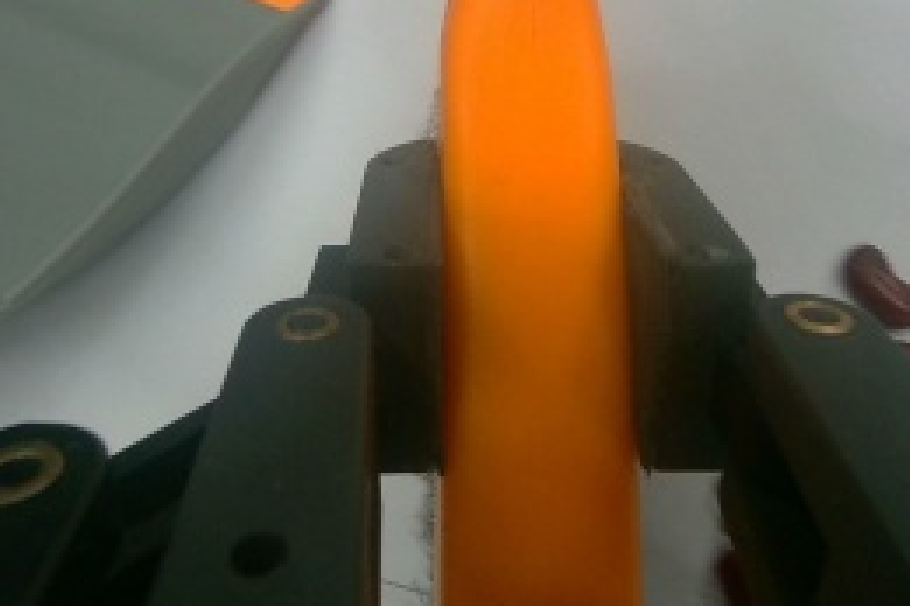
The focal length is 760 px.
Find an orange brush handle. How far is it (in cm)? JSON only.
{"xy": [540, 541], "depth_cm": 8.0}
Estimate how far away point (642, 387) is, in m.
0.082
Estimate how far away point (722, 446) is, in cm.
7.9
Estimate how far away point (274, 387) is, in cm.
6.4
